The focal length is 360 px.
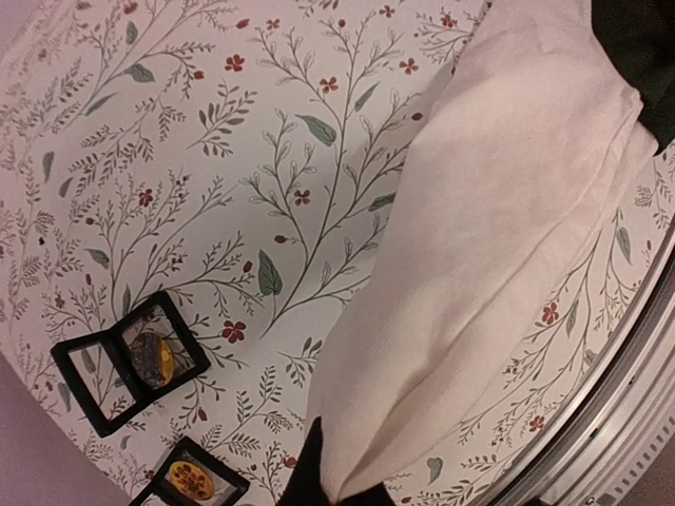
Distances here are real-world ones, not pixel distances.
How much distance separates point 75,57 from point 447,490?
53.2cm

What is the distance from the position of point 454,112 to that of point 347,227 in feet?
0.34

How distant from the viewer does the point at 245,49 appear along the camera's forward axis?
0.25 meters

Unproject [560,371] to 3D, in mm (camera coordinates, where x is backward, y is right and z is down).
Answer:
(-235, 180, 99)

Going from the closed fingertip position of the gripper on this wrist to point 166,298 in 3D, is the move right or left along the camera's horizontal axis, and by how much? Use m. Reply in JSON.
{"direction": "left", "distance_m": 0.128}

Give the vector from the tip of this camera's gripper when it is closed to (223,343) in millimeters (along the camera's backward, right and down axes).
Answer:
(-160, -83, 19)

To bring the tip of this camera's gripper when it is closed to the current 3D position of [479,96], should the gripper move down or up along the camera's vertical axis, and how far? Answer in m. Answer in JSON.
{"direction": "up", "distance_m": 0.148}

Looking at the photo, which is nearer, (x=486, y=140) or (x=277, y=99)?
(x=486, y=140)

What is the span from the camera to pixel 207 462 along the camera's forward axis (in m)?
0.25

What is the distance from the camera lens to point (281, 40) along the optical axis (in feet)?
0.82

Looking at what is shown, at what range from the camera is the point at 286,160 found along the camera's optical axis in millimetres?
249

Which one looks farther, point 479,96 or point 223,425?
point 223,425

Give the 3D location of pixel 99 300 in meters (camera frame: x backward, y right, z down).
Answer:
(-0.261, -0.201, 0.046)

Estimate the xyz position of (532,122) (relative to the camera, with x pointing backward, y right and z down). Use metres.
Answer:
(-0.203, 0.131, -0.082)

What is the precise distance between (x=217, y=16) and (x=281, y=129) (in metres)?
0.13

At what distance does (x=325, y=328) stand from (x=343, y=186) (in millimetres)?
100

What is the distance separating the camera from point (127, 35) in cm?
25.9

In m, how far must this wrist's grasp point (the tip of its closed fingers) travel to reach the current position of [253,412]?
0.19

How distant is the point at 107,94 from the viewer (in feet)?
0.85

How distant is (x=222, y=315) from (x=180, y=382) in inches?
2.51

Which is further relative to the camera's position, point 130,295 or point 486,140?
point 130,295

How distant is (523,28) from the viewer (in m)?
0.22

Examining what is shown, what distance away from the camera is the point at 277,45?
249 millimetres

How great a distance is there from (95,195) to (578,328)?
41.4 centimetres

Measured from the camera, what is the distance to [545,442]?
236 millimetres
